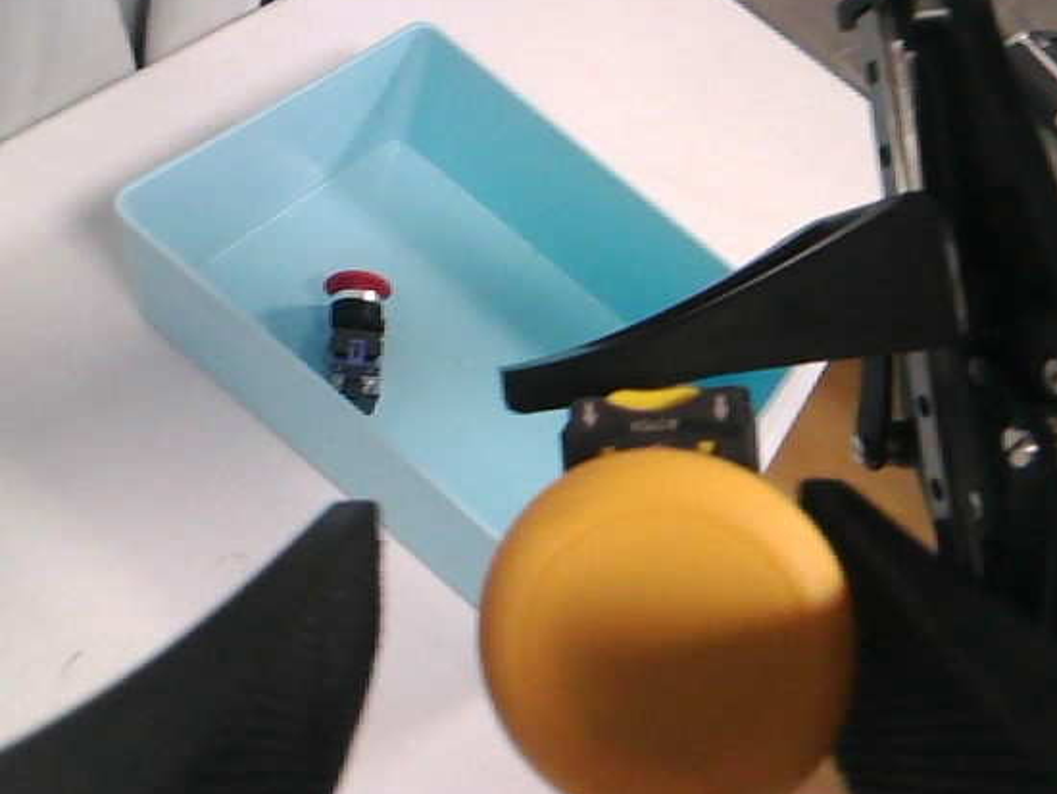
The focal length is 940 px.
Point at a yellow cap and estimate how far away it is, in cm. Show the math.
Location: (663, 618)
Opposite edges: (481, 623), (852, 623)
Size in the image = 852 - 481 = 371 px
Physical size: about 3.7 cm
Depth = focal length * physical size / size in the image = 940 * 3.7 / 371 = 9.4 cm
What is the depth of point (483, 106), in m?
0.610
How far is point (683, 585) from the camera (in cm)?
9.1
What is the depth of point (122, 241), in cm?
54.5
